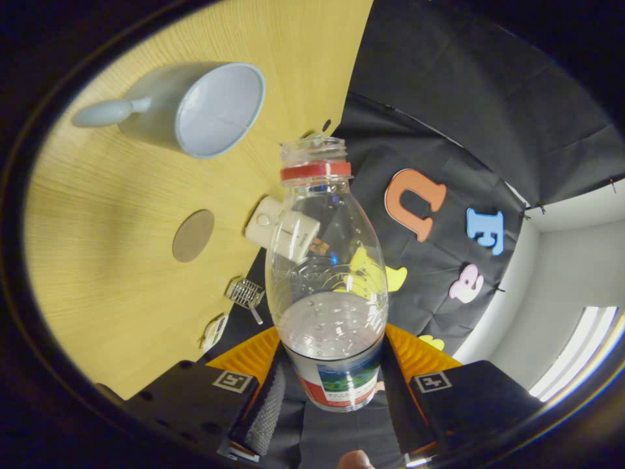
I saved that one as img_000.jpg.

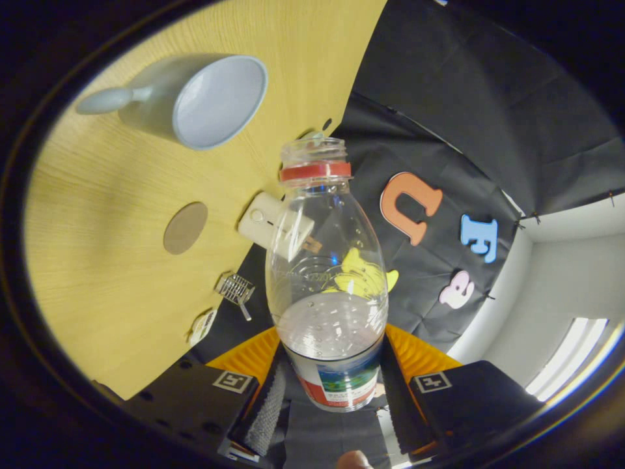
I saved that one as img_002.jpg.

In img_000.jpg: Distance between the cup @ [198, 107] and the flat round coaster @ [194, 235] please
319 mm

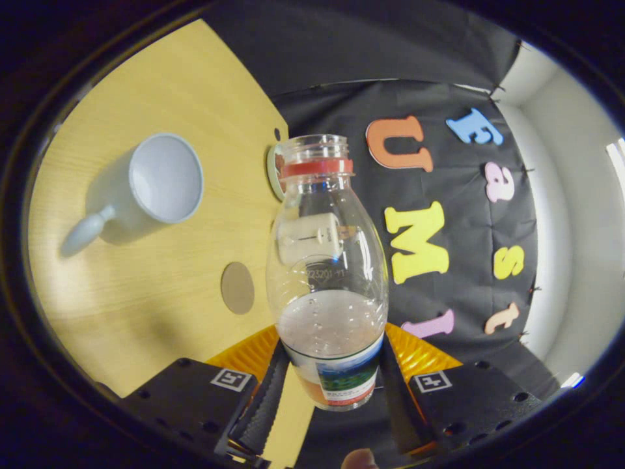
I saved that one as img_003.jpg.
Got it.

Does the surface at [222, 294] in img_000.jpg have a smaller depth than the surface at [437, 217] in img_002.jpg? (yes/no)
yes

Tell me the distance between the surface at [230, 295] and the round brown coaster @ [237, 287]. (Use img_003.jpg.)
27 mm

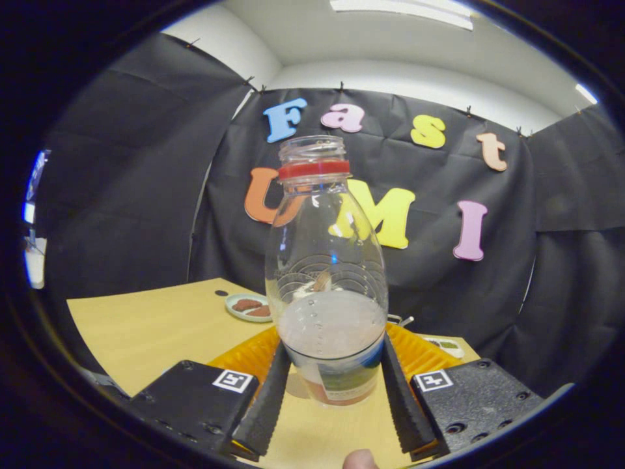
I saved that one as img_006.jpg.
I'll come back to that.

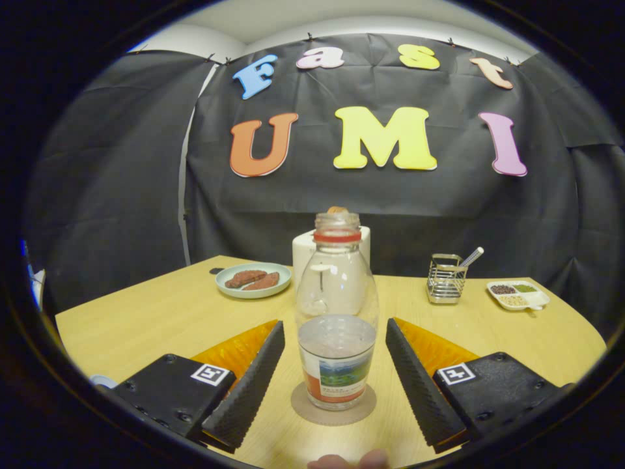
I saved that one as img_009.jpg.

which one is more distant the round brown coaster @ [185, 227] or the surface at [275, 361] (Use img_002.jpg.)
the round brown coaster @ [185, 227]

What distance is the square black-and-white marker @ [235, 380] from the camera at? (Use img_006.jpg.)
64 mm

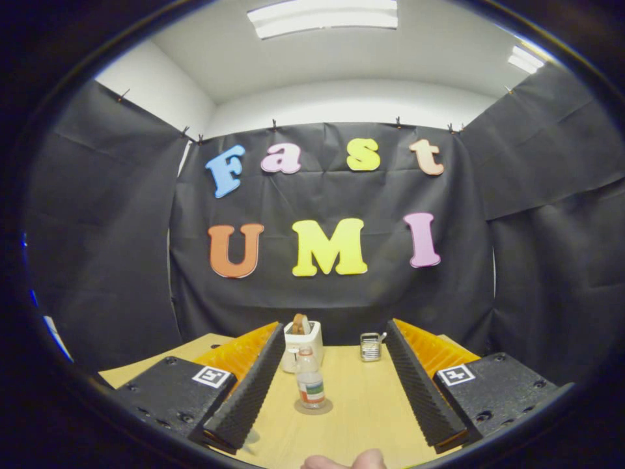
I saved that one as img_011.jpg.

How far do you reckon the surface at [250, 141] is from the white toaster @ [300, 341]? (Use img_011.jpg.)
1398 mm

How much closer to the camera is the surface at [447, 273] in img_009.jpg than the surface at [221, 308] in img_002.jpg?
492 mm

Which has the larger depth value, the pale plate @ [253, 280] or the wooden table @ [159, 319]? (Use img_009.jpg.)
the pale plate

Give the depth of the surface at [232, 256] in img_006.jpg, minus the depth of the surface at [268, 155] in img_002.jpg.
548 mm

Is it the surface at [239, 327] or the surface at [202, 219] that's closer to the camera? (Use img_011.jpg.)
the surface at [239, 327]

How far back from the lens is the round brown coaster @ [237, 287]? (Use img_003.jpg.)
398 mm

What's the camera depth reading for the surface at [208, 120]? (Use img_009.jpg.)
915 mm

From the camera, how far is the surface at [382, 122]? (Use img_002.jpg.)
902 mm

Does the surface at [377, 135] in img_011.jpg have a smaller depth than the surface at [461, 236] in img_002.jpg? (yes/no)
no

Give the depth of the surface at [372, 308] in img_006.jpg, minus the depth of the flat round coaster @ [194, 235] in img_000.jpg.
-279 mm

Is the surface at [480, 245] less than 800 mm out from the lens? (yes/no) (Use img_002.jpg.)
no

